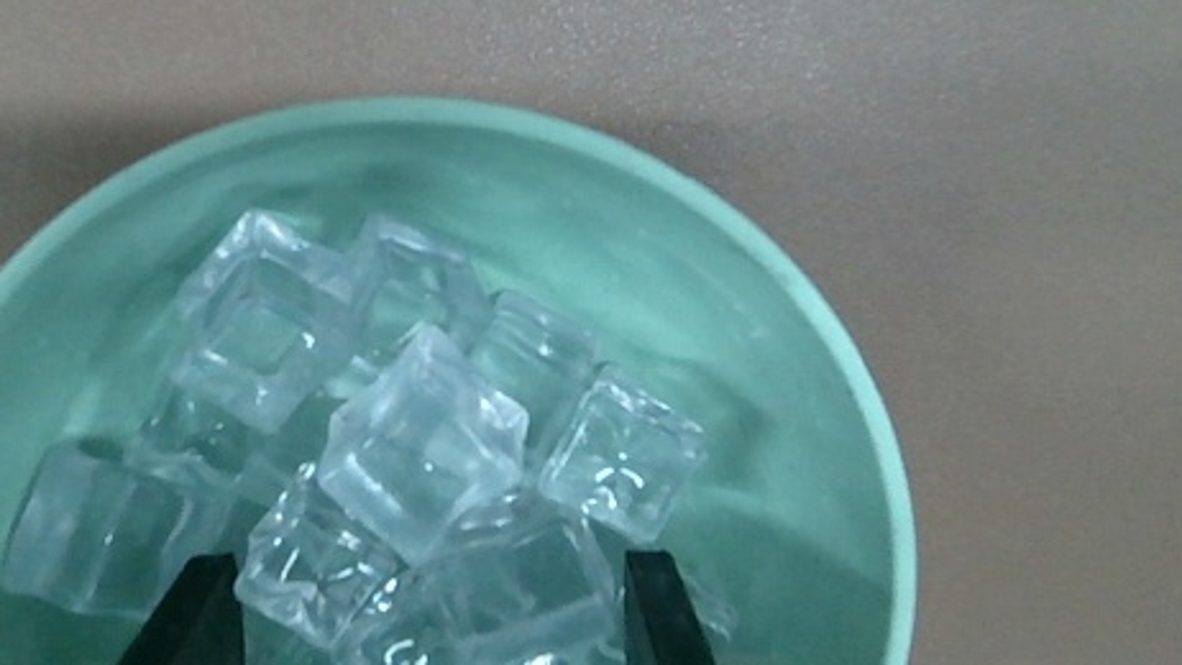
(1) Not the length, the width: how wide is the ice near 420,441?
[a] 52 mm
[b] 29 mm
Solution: [b]
